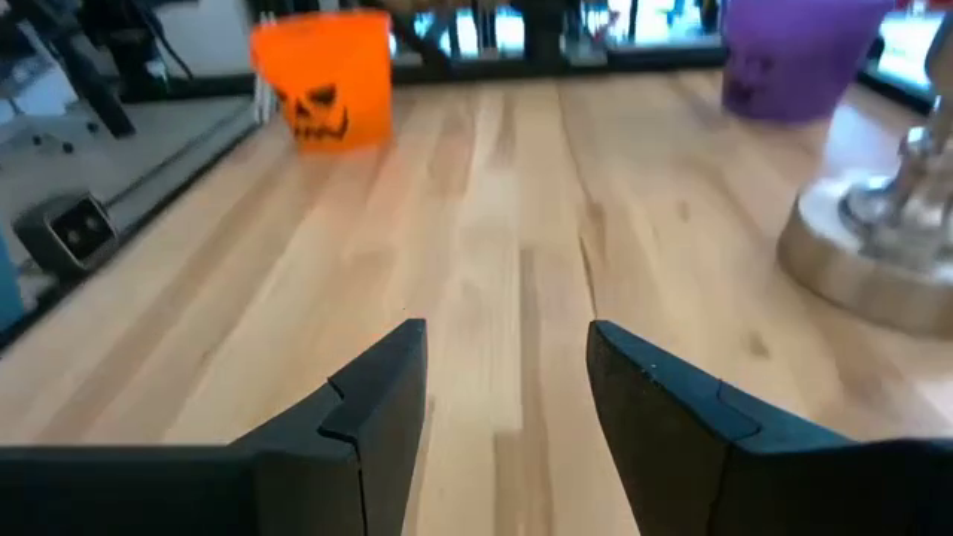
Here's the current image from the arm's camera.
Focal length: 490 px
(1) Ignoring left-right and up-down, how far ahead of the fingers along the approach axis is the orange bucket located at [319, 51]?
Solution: 15.5 inches.
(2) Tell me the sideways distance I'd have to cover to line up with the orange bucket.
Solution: My estimate is 6.1 inches left.
